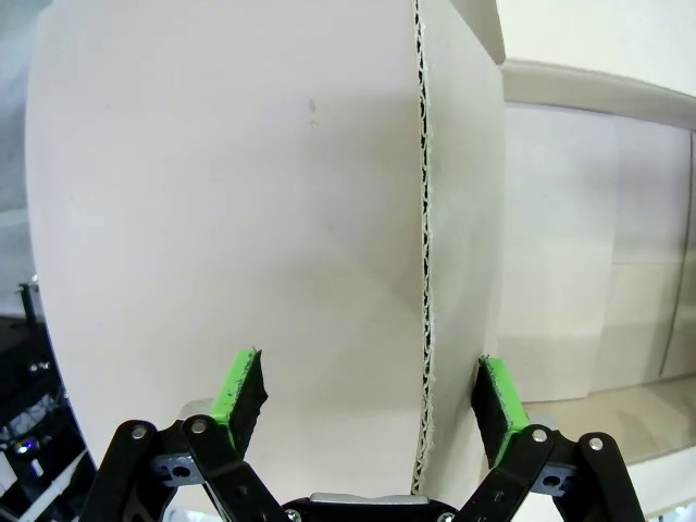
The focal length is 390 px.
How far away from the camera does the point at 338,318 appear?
0.311 metres

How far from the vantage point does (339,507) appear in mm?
76

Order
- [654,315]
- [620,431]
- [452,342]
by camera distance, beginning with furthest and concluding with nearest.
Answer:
[654,315] → [620,431] → [452,342]

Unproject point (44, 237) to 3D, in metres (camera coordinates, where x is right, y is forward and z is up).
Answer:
(-0.316, 0.323, 0.031)

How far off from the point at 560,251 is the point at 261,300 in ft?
0.790

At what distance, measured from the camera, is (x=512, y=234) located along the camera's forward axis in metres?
0.277

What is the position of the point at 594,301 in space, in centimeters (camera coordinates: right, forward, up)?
(20.3, 28.2, -2.8)

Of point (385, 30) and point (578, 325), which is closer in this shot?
point (385, 30)

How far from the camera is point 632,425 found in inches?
9.93

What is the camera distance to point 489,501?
74 millimetres

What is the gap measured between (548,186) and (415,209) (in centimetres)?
10.4

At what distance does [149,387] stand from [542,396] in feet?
1.218

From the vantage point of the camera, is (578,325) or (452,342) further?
(578,325)

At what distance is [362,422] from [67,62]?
449 mm

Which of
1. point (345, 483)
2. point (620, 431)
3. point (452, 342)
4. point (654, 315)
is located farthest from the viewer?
point (345, 483)

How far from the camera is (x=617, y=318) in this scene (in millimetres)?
286

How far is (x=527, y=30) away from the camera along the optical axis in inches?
6.12

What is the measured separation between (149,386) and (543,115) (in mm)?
424

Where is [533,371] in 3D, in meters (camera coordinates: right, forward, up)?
(0.156, 0.301, -0.088)

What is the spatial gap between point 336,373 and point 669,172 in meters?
0.340

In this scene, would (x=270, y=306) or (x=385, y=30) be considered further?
(x=270, y=306)

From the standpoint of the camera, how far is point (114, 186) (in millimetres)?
304

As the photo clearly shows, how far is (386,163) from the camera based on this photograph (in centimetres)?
28.1
